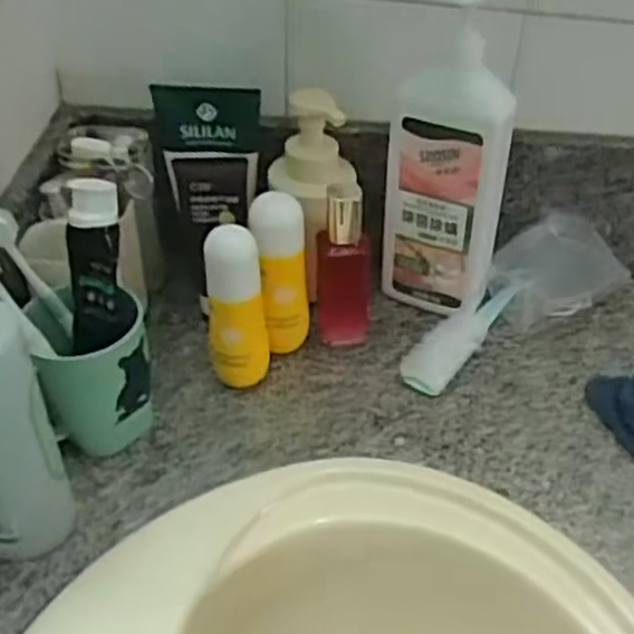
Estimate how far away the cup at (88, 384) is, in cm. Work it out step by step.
Edges: (132, 295), (132, 442)
Physical span ≈ 10.9 cm
Apparent span = 442 − 295 = 147 px
Focal length ≈ 800 px
Distance from the camera = focal length × physical span ÷ apparent span = 800 × 10.9 ÷ 147 = 59.3 cm
